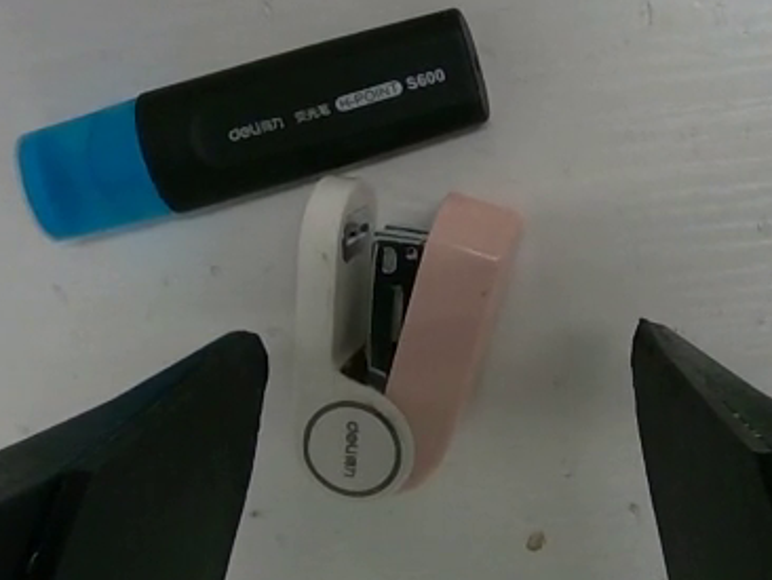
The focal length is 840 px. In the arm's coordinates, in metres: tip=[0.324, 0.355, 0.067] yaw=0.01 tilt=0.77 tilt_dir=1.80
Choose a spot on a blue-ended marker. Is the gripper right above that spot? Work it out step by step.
Blue-ended marker: pixel (300, 114)
Spot straight below the gripper: (466, 325)
Offset right in the picture ≈ -0.036 m
Offset up in the picture ≈ 0.041 m
Picture right, in the arm's axes = (cos(yaw), sin(yaw)) = (cos(0.01), sin(0.01)) = (1.000, 0.010)
Picture up, in the arm's axes = (-sin(yaw), cos(yaw)) = (-0.010, 1.000)
Move = offset right * picture right + offset up * picture up = -0.036 * (1.000, 0.010) + 0.041 * (-0.010, 1.000) = (-0.036, 0.041) m
Goal = tip + move = (0.324, 0.355) + (-0.036, 0.041) = (0.288, 0.396) m
Distance to move = sqrt((-0.036)^2 + 0.041^2) = 0.055 m
Lined up (within 0.02 m)? 0.055 >= 0.02, so no
